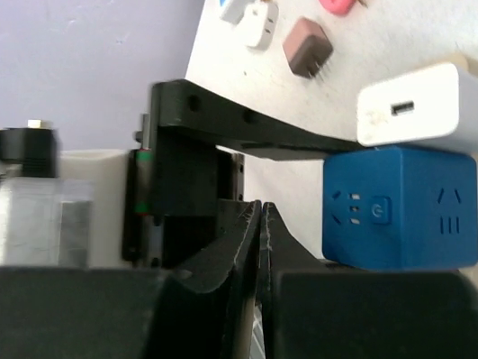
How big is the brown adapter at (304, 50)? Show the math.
True span ~ 5.1 cm
Edge pixels: (291, 71), (320, 27)
Span in the image = sqrt((320 - 291)**2 + (71 - 27)**2) = 53 px
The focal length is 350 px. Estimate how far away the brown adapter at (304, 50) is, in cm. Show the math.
Distance = focal length * true span / span in the image = 350 * 5.1 / 53 = 33.7 cm
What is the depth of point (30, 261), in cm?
9.7
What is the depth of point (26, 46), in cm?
61.5
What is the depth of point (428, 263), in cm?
16.2
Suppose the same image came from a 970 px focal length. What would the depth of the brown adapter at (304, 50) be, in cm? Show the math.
Distance = focal length * true span / span in the image = 970 * 5.1 / 53 = 93.3 cm
